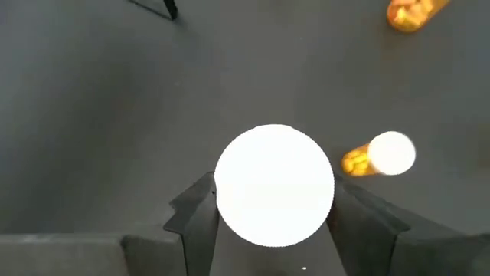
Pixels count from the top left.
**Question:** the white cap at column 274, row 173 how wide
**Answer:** ~4.3 centimetres

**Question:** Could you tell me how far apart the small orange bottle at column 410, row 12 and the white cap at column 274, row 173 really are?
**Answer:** ~23.2 centimetres

